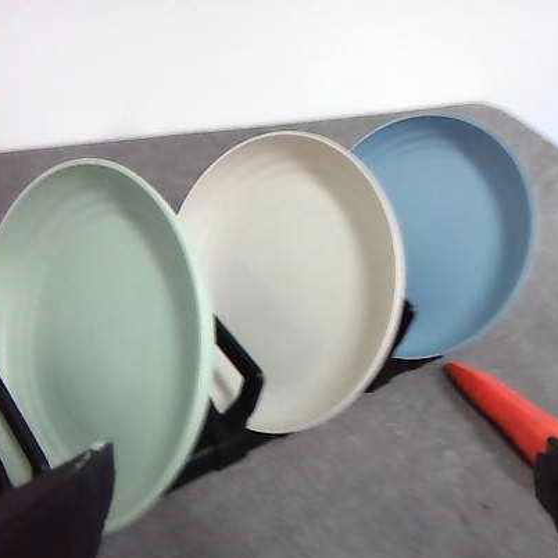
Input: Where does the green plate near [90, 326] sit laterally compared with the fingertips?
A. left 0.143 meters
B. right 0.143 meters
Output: A
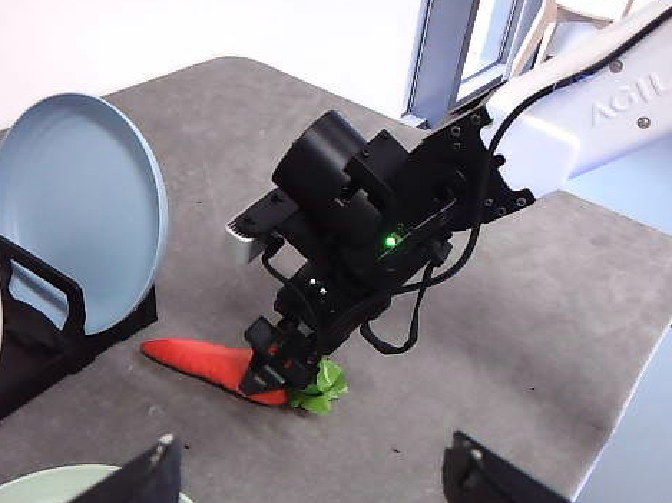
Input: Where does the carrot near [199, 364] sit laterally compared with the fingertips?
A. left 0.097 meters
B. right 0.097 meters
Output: A
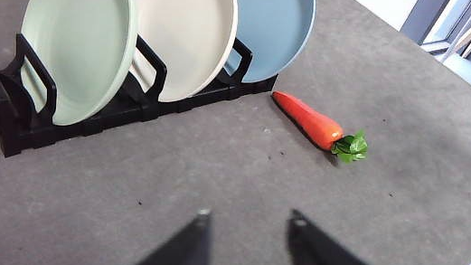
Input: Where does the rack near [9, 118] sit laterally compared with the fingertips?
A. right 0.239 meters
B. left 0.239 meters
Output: B
